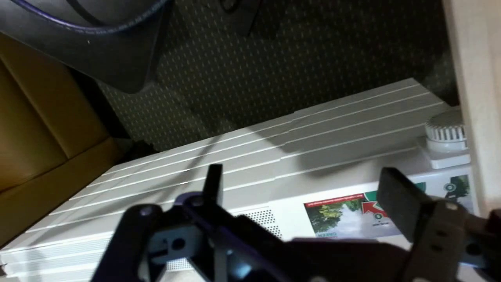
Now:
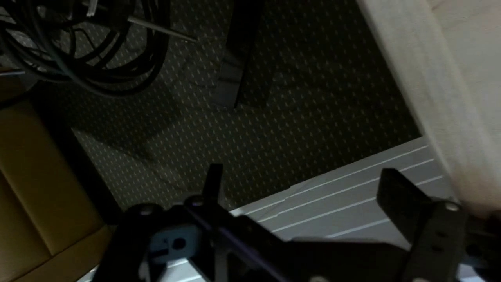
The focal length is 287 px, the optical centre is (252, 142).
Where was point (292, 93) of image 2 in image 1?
[302, 27]
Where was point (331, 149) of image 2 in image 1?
[328, 84]
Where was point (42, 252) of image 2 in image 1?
[59, 154]
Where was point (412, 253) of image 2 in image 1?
on the gripper
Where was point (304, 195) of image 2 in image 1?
[309, 118]
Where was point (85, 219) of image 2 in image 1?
[92, 130]
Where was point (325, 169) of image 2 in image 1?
[320, 101]
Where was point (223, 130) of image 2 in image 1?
[231, 57]
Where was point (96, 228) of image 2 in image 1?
[103, 139]
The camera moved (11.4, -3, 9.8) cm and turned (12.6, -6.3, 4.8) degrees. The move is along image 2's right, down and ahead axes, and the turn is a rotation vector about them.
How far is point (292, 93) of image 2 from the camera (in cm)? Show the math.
Same point in image 1: (302, 27)
Lens distortion: small
With the camera's turn undone = (302, 27) rotated by (-12.6, 6.3, -4.8) degrees = (324, 89)
Disparity in x = 324 − 292 = 32 px
Pixels from centre = 324 − 252 = 72 px
Depth = (focal length × move right − pixels from centre × move ahead) / disparity = (287 × 11.4 − 72 × 9.8) / 32 = (3271.8 − 705.6) / 32 = 2566.2 / 32 = 80.2 cm
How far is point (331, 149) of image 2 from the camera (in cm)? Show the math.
Same point in image 1: (328, 84)
Lens distortion: small
With the camera's turn undone = (328, 84) rotated by (-12.6, 6.3, -4.8) degrees = (358, 139)
Disparity in x = 358 − 331 = 27 px
Pixels from centre = 358 − 252 = 106 px
Depth = (focal length × move right − pixels from centre × move ahead) / disparity = (287 × 11.4 − 106 × 9.8) / 27 = (3271.8 − 1038.8) / 27 = 2233 / 27 = 82.7 cm
